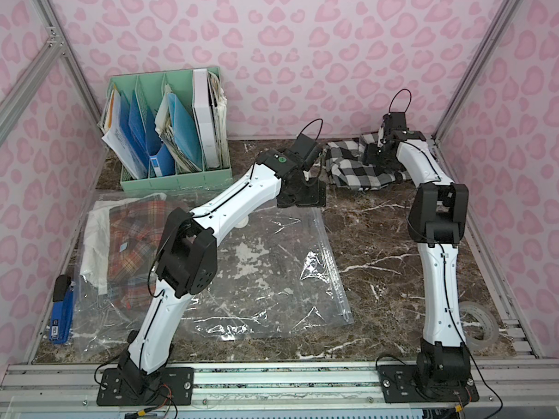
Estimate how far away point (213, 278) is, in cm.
60.6
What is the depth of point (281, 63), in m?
1.058
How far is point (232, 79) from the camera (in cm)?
109.7
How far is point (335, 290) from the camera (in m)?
0.853
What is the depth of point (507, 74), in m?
0.947
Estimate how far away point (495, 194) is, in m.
1.007
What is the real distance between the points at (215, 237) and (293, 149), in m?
0.278
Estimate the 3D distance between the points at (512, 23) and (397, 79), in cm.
31.1
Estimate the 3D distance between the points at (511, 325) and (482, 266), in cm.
15.3
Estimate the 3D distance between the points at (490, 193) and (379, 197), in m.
0.313
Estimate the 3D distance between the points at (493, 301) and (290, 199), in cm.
59.1
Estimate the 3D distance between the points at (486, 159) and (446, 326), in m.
0.594
